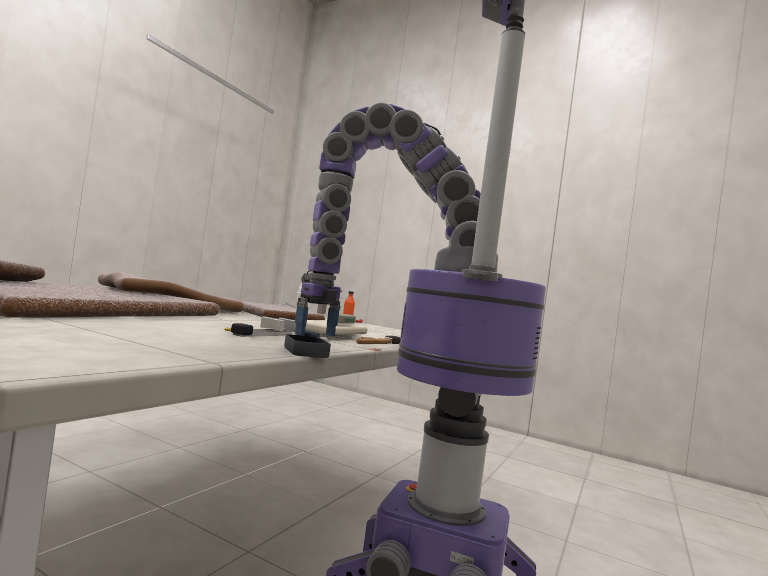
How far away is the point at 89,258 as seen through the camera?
10.233 ft

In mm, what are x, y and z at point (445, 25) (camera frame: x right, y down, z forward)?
(531, -2267, 4087)

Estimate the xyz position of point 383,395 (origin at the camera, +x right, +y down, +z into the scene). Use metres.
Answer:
(-0.004, 0.933, 4.106)

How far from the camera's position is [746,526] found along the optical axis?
236.8 centimetres

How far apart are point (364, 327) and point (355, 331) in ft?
0.219

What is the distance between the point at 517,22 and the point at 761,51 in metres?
3.060

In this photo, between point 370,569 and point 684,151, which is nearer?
point 370,569

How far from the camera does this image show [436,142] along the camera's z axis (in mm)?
1187

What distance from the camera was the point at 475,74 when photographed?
3928 millimetres

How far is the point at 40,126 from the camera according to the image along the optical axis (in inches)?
109.60

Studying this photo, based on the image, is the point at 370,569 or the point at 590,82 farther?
the point at 590,82

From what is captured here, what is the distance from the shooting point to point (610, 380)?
3.304 m

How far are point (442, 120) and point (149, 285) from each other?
118.69 inches

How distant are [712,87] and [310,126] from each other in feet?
10.846

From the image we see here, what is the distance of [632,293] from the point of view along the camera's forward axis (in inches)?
129.14

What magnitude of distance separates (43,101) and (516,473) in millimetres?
3494

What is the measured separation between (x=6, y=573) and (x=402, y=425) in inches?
111.91

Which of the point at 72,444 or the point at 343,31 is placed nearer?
the point at 72,444

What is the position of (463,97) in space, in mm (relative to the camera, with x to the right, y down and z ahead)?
(666, -1595, 3962)

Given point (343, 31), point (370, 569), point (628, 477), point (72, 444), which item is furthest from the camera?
point (343, 31)

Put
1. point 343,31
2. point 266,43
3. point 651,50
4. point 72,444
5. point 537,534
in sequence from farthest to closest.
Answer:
1. point 343,31
2. point 266,43
3. point 651,50
4. point 72,444
5. point 537,534

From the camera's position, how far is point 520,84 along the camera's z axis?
12.296 ft

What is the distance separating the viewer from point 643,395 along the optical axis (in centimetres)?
320.6
